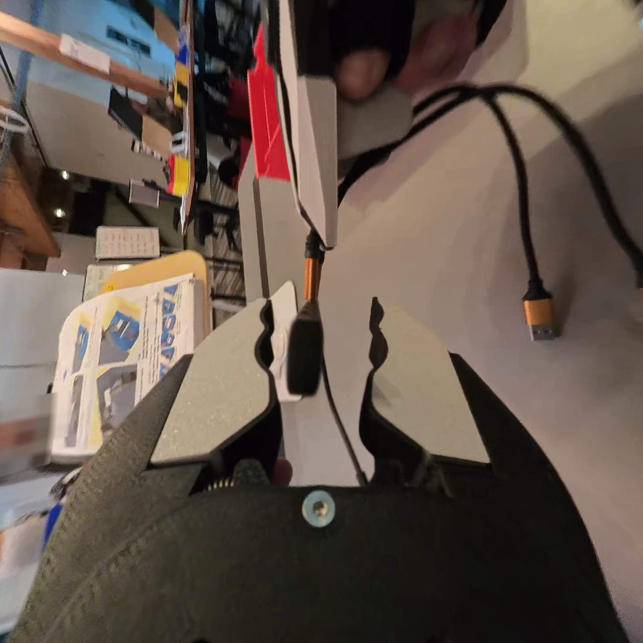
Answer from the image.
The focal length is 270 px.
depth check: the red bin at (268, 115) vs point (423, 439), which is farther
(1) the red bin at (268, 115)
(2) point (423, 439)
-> 1
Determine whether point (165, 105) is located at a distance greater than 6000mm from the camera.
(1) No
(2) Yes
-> 1
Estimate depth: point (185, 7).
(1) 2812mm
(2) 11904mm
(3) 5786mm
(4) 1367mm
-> 1
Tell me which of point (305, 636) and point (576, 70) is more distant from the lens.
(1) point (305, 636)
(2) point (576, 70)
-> 2
